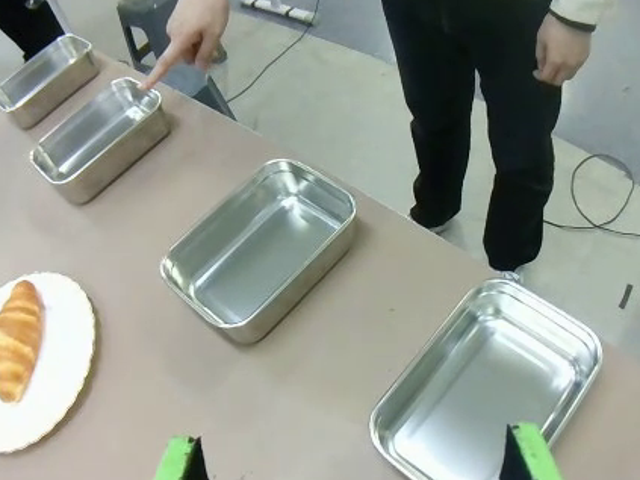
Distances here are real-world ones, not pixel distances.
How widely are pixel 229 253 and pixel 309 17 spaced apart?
213.8cm

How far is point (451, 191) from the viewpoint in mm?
1443

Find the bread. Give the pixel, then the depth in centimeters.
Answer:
[15, 339], 52.6 centimeters

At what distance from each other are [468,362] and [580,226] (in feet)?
4.253

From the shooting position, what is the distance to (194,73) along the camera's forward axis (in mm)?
1612

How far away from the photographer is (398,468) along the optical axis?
399mm

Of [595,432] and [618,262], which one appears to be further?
[618,262]

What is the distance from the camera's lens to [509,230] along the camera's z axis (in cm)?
130.2

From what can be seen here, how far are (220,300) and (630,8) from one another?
2601 millimetres

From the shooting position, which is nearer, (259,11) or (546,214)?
(546,214)

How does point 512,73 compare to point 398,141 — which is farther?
point 398,141

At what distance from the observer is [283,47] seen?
2.400 metres

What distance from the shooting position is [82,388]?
0.523 meters

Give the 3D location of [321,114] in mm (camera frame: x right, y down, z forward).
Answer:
(5, -489, 2092)

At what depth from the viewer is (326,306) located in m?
0.531

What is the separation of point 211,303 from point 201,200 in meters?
0.146

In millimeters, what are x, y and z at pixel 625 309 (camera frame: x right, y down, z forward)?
(869, 181, 1379)

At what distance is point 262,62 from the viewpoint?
236.7cm
